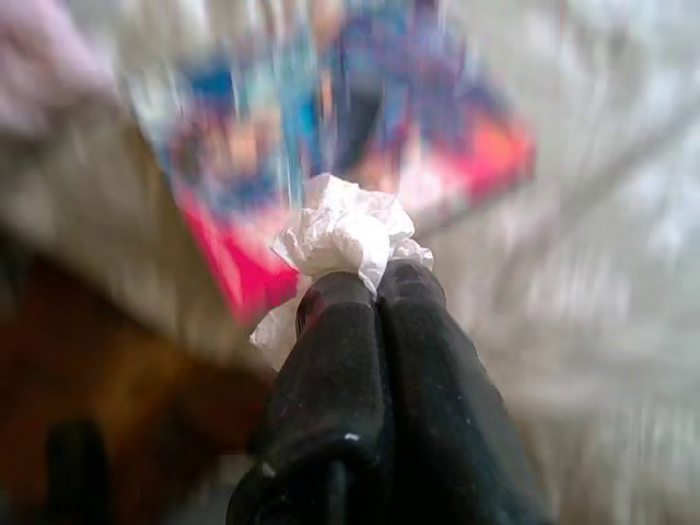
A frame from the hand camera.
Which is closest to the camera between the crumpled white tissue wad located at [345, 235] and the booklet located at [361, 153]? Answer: crumpled white tissue wad
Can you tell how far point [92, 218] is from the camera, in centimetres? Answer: 27.4
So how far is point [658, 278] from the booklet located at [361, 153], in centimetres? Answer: 20.3
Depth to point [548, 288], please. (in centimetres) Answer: 26.8
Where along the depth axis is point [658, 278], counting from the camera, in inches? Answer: 10.8
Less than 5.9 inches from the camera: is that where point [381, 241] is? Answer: Yes
